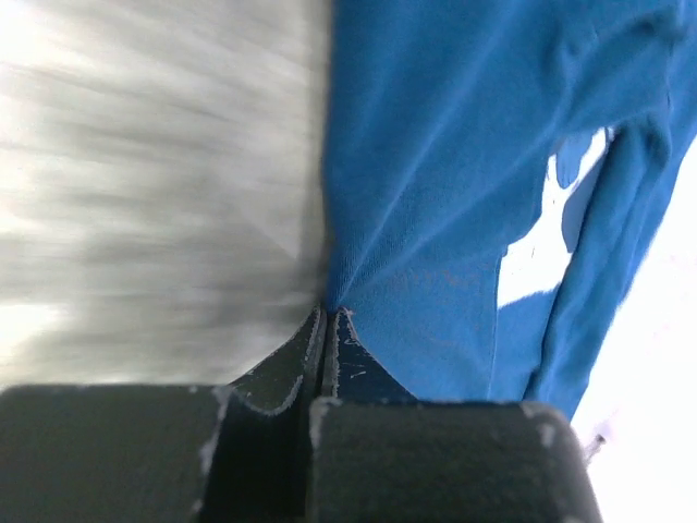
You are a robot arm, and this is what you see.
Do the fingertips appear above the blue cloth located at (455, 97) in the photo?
No.
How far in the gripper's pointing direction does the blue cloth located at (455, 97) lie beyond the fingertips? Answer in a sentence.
The forward offset of the blue cloth located at (455, 97) from the gripper's fingertips along the gripper's axis is 1.8 inches.
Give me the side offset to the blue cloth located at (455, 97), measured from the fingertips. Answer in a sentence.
Lining my fingers up with the blue cloth located at (455, 97) takes a sideways move of 1.6 inches right.
